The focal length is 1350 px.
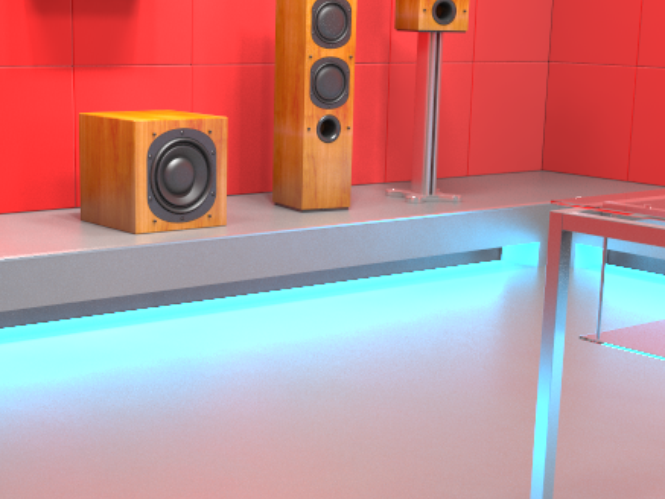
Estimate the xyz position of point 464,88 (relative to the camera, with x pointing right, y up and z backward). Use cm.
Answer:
(58, 70, -604)

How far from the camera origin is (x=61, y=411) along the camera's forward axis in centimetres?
322

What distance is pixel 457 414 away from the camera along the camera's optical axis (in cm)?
330

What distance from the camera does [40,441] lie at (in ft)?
9.80

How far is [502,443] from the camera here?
10.1 ft

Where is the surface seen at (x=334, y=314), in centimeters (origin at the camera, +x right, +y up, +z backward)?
(0, -21, -439)

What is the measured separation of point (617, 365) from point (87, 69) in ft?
7.10

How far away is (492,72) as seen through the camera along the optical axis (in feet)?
20.1

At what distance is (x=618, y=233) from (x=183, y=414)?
1596 mm

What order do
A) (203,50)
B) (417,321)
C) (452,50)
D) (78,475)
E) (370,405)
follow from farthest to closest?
(452,50) > (203,50) > (417,321) > (370,405) > (78,475)

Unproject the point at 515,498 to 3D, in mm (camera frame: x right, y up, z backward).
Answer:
(371, -505, -2720)

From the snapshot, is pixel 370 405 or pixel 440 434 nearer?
pixel 440 434

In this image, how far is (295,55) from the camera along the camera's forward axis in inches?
191

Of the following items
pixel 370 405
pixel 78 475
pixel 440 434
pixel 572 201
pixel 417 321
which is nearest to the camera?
pixel 572 201

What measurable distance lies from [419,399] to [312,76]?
1727 millimetres

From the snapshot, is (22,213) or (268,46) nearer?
(22,213)

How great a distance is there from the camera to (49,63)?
4.70 m

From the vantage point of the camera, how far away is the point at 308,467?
287 cm

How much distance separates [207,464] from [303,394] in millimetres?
603

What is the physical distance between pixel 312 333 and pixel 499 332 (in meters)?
0.59

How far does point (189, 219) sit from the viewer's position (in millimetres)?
4431

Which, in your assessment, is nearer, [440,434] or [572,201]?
[572,201]

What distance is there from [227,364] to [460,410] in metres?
0.72
